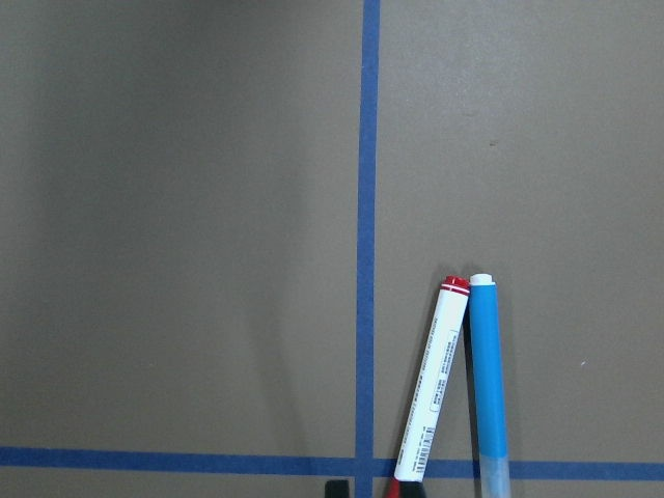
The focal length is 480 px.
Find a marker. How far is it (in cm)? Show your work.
Location: (485, 327)
Endpoints: (474, 387), (503, 385)
Size in the image = √((503 - 474)² + (387 - 385)²) = 29 px
Physical size ≈ 1.5 cm
Distance = focal length × physical size / size in the image = 480 × 1.5 / 29 = 24.8 cm
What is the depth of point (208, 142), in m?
0.276
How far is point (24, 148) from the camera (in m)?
0.271
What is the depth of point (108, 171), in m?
0.272
